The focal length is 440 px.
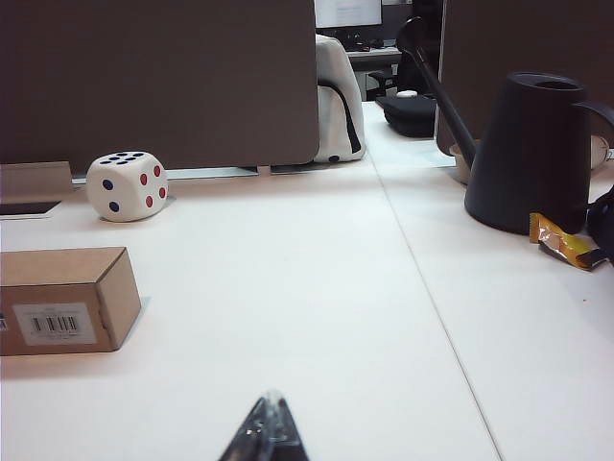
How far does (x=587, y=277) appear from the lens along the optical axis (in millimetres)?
442

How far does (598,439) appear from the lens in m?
0.273

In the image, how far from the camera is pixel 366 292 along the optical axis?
17.09 inches

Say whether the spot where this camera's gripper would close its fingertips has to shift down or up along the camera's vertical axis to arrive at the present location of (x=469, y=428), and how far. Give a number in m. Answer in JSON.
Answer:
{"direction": "down", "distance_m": 0.093}

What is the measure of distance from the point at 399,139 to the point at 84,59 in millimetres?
627

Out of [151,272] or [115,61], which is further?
[115,61]

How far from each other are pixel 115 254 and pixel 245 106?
1.358ft

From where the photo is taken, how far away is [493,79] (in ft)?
2.301

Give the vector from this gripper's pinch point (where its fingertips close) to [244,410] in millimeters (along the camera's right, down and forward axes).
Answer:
(-39, 90, 211)

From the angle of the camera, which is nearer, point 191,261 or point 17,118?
point 191,261

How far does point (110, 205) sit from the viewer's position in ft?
2.007

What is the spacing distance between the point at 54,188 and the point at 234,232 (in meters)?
0.380

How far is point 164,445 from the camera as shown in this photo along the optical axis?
284mm

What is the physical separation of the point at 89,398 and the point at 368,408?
0.670ft

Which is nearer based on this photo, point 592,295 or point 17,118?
point 592,295

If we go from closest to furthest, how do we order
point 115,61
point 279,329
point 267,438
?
point 267,438 < point 279,329 < point 115,61

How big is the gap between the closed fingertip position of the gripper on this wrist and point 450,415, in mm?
241

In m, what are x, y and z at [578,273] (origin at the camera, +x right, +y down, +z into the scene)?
(0.272, 0.045, 0.449)

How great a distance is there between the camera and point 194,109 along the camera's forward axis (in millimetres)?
730

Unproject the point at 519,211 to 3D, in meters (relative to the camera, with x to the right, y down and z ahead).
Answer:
(0.248, -0.021, 0.525)

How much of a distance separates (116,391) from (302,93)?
53.7 cm

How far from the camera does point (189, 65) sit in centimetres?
69.7

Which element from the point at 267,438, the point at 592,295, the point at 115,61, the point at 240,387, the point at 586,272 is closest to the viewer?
the point at 267,438

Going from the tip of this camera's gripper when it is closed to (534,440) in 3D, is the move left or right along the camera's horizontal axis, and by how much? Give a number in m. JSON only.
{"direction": "right", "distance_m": 0.149}

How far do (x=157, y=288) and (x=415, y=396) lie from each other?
0.926ft

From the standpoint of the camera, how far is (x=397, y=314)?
399 millimetres

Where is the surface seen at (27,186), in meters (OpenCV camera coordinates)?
(-0.481, -0.071, 0.739)
